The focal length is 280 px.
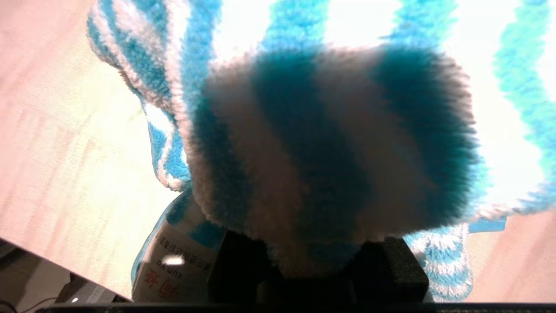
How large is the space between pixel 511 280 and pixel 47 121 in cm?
30.5

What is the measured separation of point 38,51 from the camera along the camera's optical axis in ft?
0.566

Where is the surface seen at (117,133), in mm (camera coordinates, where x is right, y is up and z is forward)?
(-98, 15, 170)

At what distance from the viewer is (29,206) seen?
16.3 cm

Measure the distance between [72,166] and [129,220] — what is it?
47 millimetres

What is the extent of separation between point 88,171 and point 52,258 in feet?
0.173

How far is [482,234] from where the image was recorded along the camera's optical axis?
0.178m

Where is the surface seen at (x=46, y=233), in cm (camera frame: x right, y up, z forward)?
(-13.5, -4.4, 16.2)

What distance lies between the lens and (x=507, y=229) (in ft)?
0.588

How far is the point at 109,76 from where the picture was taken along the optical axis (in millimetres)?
173

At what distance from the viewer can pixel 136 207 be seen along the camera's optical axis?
16.8 centimetres

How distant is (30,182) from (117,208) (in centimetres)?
5.3

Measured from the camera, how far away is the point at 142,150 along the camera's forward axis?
170 mm

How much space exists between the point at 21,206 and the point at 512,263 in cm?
30.2

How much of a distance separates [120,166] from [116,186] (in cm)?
1.2

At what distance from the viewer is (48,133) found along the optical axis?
16.8cm

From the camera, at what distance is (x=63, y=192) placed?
0.542 feet

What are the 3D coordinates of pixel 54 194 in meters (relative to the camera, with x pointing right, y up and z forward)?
(-0.132, -0.021, 0.165)
